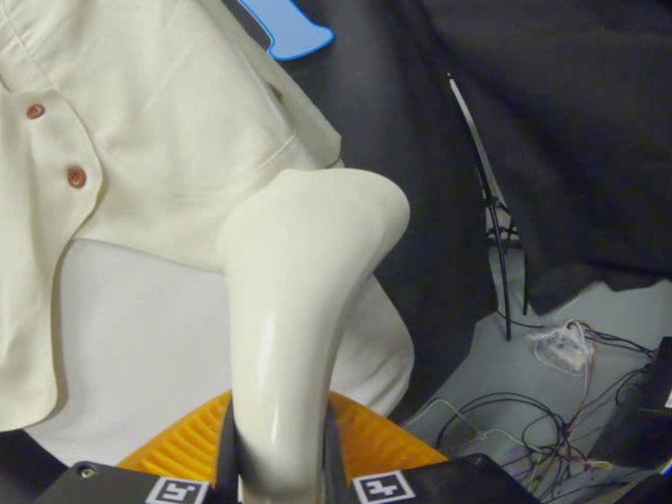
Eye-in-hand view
[request] Estimate, in the real 3D scene, the distance from the garment steamer at pixel 291,324 to the point at 198,342. (in centimeters) No need to be exact.
[reply] about 13 cm
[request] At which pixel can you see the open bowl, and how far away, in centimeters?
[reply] not visible
[request] From this vantage point, how far off is the point at 272,384? (in centimeters) No need to be exact.
[reply] about 10 cm
